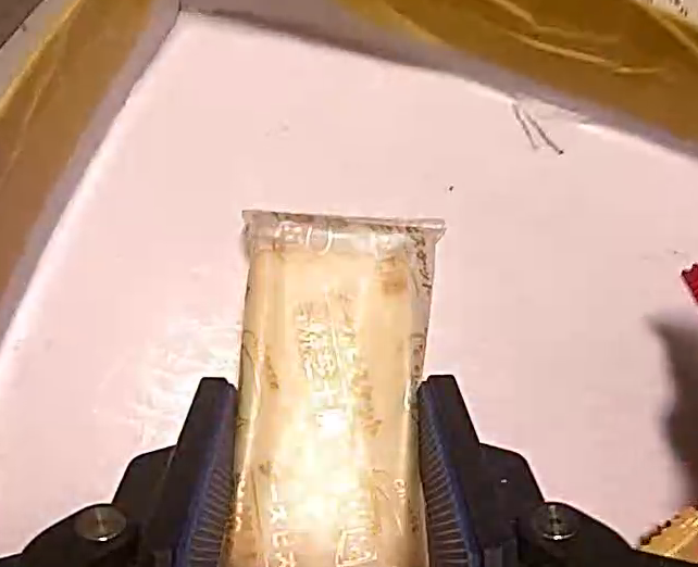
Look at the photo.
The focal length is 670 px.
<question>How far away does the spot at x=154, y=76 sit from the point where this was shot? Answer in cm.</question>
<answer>15.9 cm.</answer>
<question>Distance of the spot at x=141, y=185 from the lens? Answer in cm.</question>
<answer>14.7 cm.</answer>
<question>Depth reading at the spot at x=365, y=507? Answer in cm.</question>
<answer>11.7 cm.</answer>
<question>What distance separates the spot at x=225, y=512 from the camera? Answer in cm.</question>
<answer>10.7 cm.</answer>
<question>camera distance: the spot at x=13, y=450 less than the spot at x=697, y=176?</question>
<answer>Yes.</answer>
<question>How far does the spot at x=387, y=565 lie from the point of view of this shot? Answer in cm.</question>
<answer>11.3 cm.</answer>
